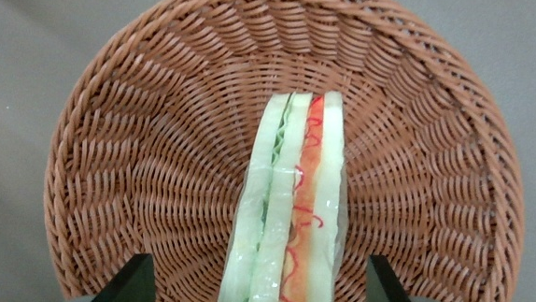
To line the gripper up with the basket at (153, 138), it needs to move 3.4 in to the left.
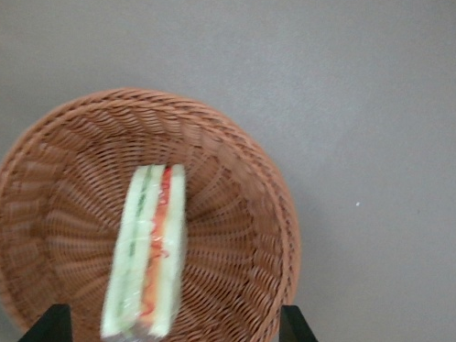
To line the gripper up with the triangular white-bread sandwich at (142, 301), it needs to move 1.3 in to the left.
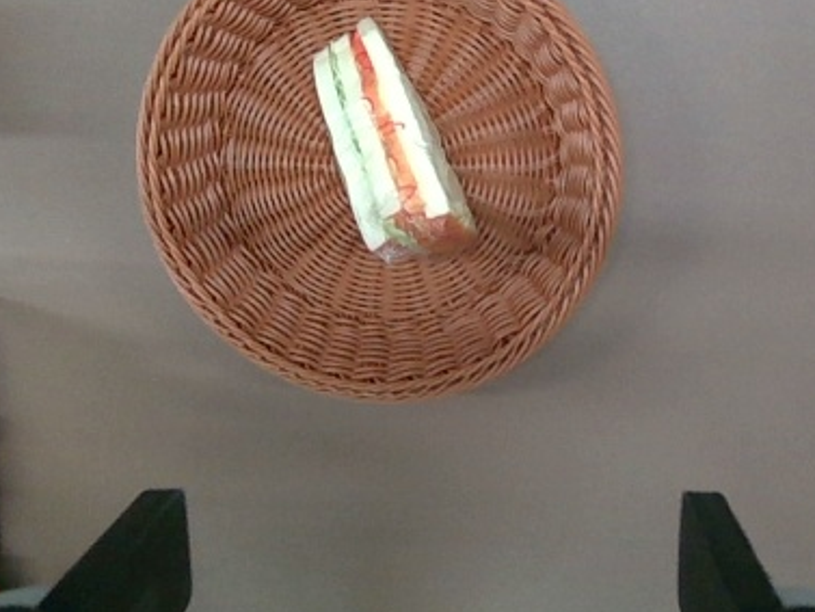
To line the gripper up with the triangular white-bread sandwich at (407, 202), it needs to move 1.4 in to the left.
